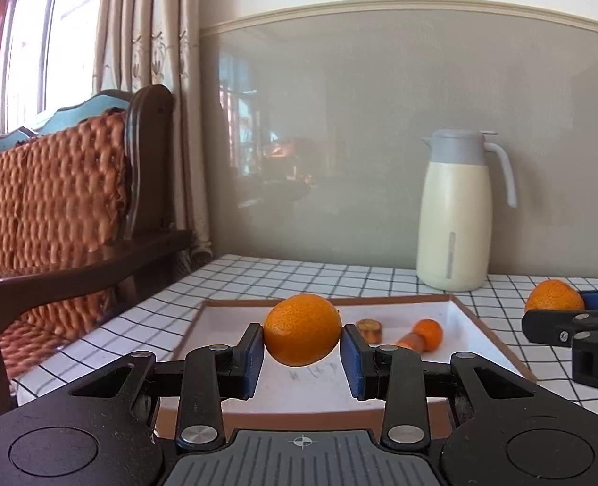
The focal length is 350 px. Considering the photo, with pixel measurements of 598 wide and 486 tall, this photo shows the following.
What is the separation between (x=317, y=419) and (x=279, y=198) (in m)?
0.60

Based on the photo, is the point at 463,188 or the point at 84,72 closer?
the point at 463,188

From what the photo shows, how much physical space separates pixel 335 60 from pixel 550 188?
20.65 inches

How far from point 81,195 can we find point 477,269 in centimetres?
83.5

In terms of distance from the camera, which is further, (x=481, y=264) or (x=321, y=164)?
(x=321, y=164)

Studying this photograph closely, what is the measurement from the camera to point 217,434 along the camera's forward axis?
0.06 meters

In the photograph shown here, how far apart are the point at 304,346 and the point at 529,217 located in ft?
2.21

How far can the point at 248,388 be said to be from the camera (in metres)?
0.10

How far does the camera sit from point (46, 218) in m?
0.74

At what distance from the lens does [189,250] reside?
2.718ft

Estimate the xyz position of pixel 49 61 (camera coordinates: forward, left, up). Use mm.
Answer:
(1100, 1090, 797)

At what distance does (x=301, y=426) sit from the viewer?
234 millimetres

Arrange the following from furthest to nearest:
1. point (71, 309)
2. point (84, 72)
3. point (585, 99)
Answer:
point (84, 72), point (71, 309), point (585, 99)

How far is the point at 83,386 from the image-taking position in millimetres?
72

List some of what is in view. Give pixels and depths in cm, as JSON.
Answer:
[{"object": "grey lid", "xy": [458, 148], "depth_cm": 51.9}, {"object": "orange woven cushion", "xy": [44, 205], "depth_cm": 75.4}]

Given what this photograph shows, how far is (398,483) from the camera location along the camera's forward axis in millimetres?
47

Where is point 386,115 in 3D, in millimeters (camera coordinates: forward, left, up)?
(670, -176, 259)

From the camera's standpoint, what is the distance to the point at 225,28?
72.7 centimetres
